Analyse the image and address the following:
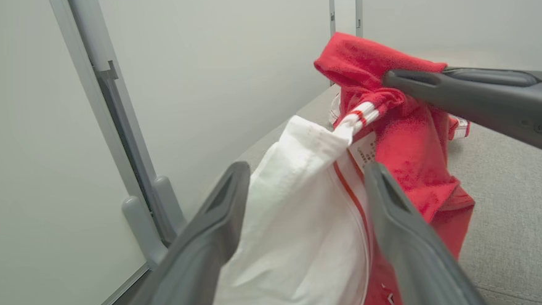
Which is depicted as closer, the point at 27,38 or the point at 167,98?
the point at 27,38

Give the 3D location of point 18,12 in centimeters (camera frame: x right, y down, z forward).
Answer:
(-36.3, -20.3, 47.0)

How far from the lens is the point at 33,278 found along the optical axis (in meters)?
0.532

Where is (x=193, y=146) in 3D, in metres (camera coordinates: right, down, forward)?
(-0.189, -0.016, 0.794)

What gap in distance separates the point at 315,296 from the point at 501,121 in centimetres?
12.3

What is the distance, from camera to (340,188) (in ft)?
0.498

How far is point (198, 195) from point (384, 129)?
732 mm

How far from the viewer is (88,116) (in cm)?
57.5

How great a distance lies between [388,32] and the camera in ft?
4.249

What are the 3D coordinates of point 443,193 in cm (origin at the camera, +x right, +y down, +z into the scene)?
(8.2, 2.0, 13.3)

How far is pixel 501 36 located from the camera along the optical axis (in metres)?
1.006

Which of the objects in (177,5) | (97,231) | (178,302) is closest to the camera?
(178,302)

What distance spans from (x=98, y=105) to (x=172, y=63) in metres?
0.187

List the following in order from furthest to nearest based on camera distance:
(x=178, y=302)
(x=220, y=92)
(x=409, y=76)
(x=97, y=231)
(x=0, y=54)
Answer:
(x=220, y=92), (x=97, y=231), (x=0, y=54), (x=409, y=76), (x=178, y=302)

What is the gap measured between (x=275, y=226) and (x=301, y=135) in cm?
4.8

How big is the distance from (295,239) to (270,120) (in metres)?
0.930

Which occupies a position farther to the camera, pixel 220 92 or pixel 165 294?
pixel 220 92

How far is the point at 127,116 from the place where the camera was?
0.636 metres

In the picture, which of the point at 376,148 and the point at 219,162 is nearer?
the point at 376,148

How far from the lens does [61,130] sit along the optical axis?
541 mm

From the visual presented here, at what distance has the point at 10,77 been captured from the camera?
474mm

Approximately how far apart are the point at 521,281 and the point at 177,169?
2.276 ft

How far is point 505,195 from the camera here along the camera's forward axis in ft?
0.953
